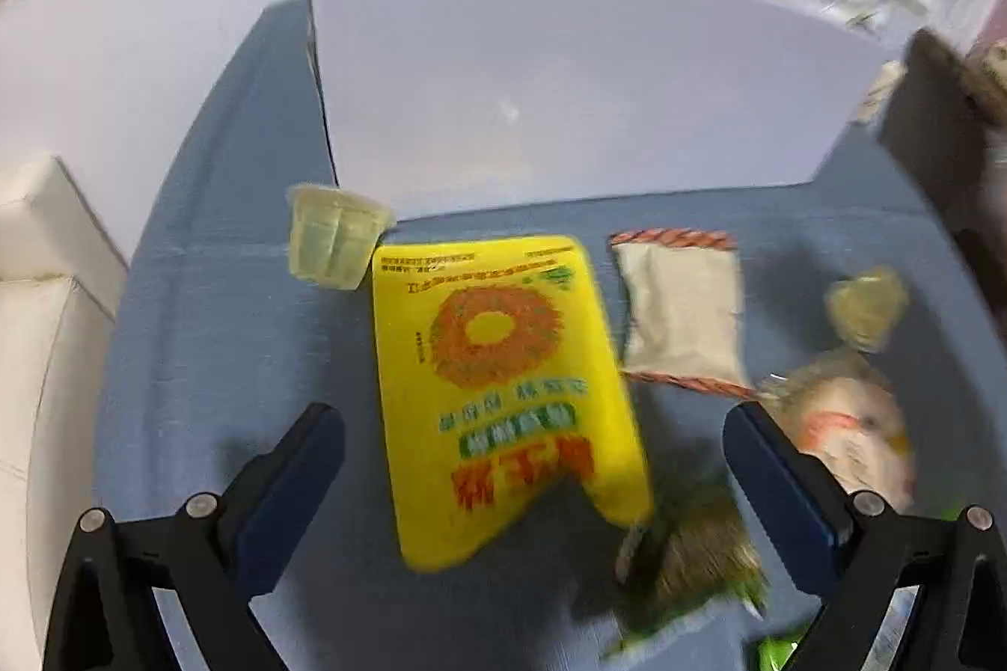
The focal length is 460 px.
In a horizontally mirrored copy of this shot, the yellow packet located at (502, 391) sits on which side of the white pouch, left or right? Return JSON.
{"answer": "right"}
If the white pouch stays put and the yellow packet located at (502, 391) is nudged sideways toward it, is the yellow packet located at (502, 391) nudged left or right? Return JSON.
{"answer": "right"}
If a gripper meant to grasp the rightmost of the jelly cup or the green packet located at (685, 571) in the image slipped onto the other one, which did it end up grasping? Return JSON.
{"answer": "the jelly cup"}
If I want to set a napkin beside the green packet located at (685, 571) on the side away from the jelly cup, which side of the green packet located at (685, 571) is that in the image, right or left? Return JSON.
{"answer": "right"}
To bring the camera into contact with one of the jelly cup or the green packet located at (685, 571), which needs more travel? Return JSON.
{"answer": "the jelly cup"}
